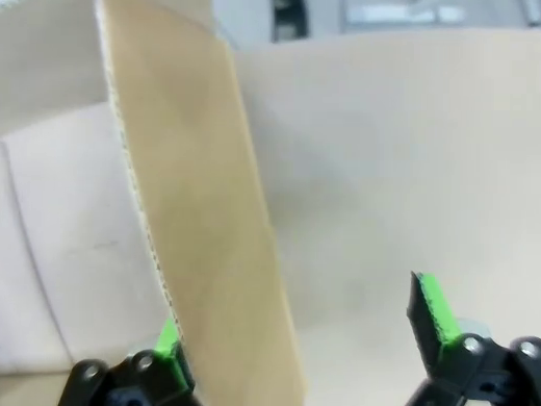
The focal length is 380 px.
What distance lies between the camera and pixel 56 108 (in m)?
0.272

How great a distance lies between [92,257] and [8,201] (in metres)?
0.102

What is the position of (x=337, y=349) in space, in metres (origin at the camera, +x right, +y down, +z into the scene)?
(0.067, 0.148, 0.359)

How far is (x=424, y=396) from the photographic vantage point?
74 mm

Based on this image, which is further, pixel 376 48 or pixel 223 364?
pixel 376 48

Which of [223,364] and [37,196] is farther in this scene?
[37,196]

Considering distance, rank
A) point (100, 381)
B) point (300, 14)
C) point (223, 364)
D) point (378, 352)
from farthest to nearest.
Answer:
point (300, 14), point (378, 352), point (223, 364), point (100, 381)

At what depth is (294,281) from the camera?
0.344m

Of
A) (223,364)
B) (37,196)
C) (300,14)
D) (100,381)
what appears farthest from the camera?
(300,14)

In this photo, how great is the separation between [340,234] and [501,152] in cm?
19.9

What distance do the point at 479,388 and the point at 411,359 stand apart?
32.3 cm

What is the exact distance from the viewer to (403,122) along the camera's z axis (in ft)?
1.091

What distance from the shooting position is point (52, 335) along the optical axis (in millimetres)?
325

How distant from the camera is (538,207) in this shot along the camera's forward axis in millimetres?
360

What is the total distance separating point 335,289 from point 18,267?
0.313 meters

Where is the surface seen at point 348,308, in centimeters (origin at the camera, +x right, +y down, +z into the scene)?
(7.5, 10.3, 35.4)

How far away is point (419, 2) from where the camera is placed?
113.7 cm

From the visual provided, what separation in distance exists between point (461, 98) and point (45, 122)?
0.396 metres

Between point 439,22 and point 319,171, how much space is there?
49.56 inches

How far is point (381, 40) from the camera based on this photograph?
32.0 centimetres

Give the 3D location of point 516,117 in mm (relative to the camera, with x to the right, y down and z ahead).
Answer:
(266, -94, 343)

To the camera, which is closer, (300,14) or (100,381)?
(100,381)

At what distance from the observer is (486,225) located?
355 millimetres
